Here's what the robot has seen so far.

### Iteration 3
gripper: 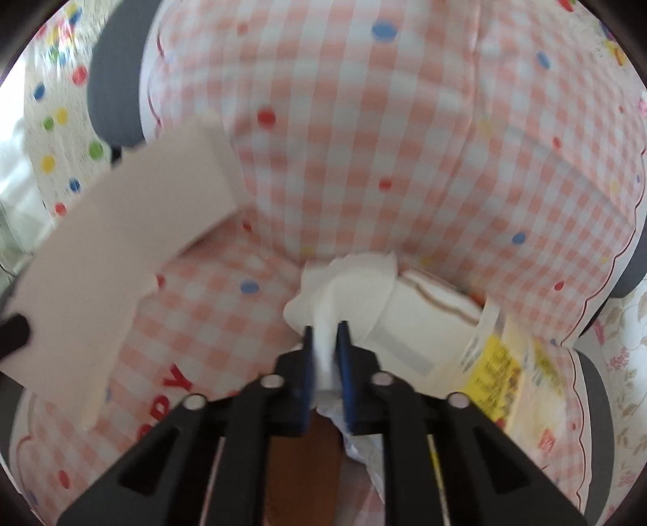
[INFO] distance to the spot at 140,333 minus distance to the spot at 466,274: -75 mm
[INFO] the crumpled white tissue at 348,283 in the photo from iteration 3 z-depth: 144 mm
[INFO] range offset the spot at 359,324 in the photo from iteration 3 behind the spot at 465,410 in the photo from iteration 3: 72 mm

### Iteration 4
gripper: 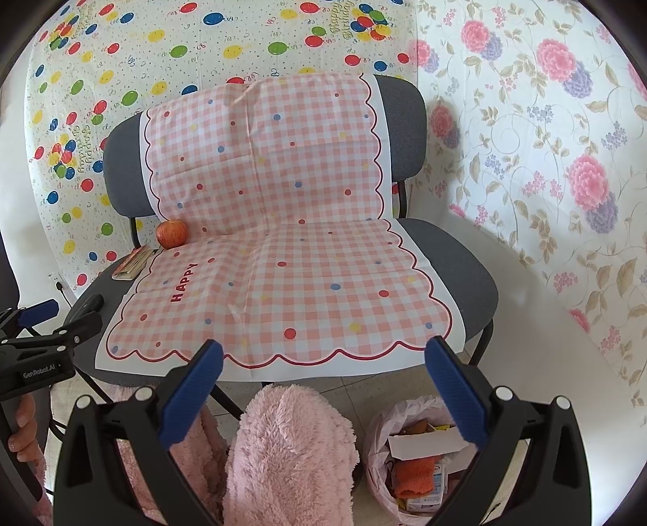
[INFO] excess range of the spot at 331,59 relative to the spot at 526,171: 116 mm
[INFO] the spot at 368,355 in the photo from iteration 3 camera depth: 96 mm
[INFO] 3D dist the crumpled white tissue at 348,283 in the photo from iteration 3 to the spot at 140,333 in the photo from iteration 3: 159 mm
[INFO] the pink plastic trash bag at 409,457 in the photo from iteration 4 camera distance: 355 mm
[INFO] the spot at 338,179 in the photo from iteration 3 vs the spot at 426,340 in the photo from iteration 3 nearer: the spot at 426,340 in the photo from iteration 3
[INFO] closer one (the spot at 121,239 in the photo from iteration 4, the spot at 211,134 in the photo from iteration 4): the spot at 211,134 in the photo from iteration 4
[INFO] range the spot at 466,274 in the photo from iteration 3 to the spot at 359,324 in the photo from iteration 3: 158 mm
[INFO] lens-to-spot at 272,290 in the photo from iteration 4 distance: 366 mm
